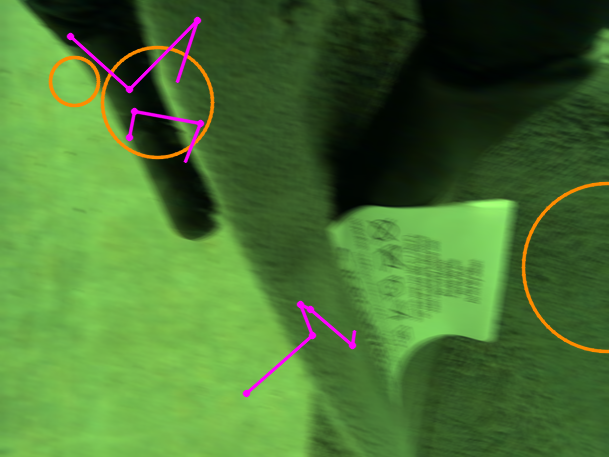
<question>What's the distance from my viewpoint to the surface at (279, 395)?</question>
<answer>roughly 0.629 meters</answer>
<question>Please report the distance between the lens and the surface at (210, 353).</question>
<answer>roughly 0.604 meters</answer>
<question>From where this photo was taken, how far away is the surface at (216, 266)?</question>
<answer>roughly 0.628 meters</answer>
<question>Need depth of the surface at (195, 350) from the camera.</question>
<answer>roughly 0.597 meters</answer>
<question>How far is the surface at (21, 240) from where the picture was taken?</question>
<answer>roughly 0.544 meters</answer>
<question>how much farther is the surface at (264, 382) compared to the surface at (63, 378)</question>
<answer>roughly 0.089 meters</answer>
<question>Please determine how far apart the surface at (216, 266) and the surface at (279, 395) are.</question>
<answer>roughly 0.243 meters</answer>
